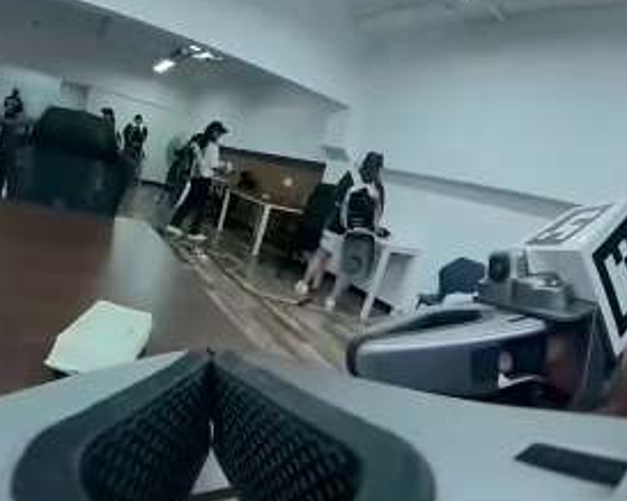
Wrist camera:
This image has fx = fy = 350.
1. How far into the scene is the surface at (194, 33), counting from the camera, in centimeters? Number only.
262.6
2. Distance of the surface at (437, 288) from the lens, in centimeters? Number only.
347.7
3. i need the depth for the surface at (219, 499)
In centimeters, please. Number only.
35.5
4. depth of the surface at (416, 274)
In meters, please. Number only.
3.634
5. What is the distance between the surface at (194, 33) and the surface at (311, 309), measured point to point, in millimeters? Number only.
2792
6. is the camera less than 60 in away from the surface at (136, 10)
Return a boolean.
False
